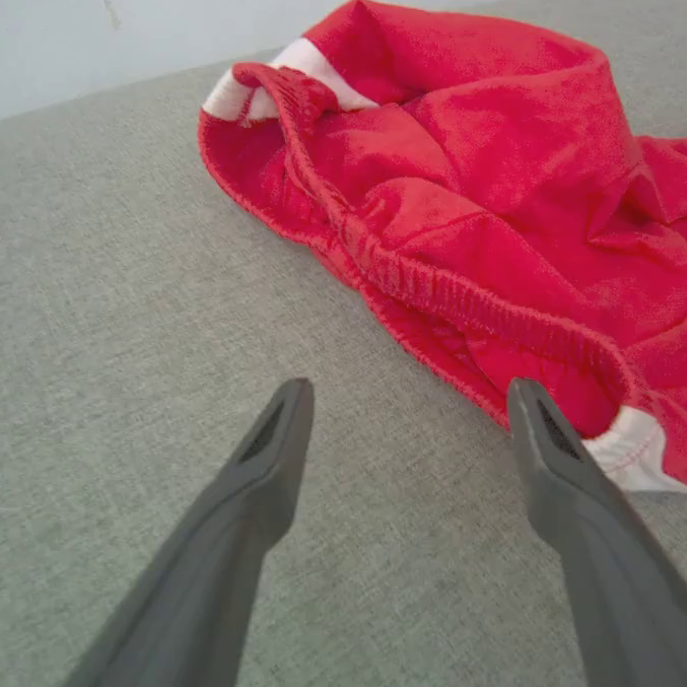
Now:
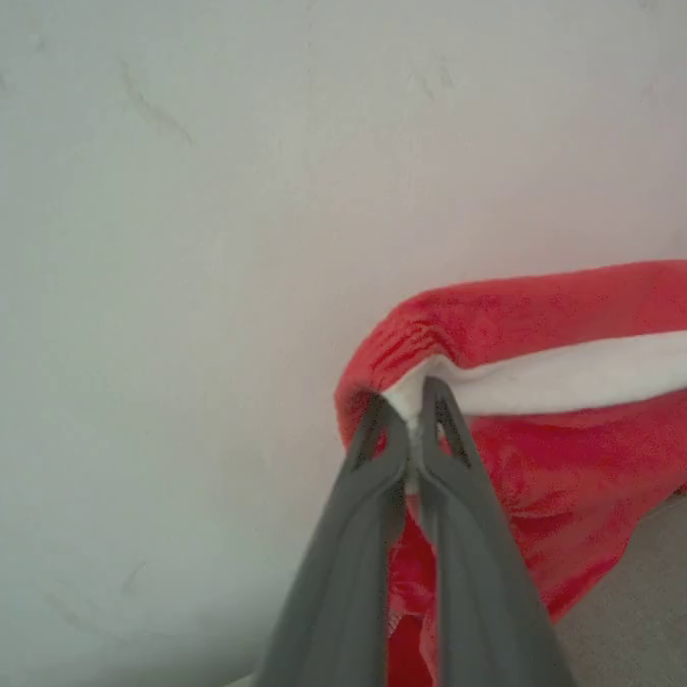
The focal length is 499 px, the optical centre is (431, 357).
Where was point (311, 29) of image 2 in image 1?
out of view
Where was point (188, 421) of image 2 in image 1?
out of view
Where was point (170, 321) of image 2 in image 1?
out of view
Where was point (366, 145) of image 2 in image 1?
out of view
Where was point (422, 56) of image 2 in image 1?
out of view
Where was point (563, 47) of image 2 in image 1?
out of view
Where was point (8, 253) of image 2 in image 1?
out of view
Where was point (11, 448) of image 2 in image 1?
out of view
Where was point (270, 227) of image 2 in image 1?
out of view
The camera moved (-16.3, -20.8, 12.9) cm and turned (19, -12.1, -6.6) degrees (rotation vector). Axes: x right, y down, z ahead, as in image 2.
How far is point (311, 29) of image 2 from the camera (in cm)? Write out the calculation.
Match in image 1: out of view, so can't triangulate
Estimated depth ≈ 16.8 cm
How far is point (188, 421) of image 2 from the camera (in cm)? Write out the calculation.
Match in image 1: out of view, so can't triangulate
Estimated depth ≈ 23.8 cm
